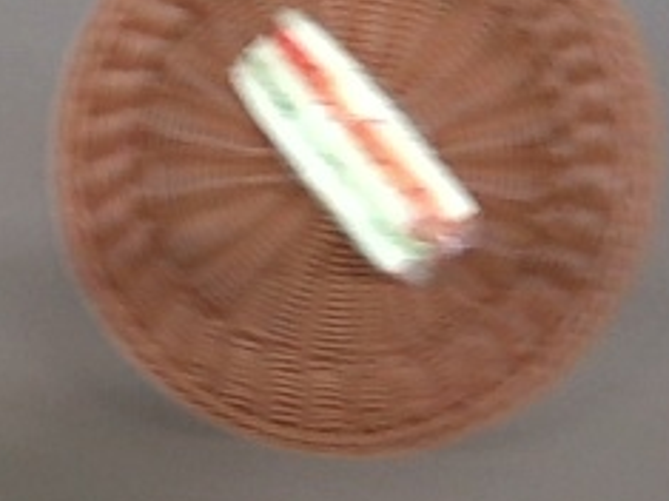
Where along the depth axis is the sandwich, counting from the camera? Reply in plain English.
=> Maybe 49.9 centimetres.
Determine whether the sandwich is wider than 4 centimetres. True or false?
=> true
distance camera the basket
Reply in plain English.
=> Somewhere near 58.9 centimetres.
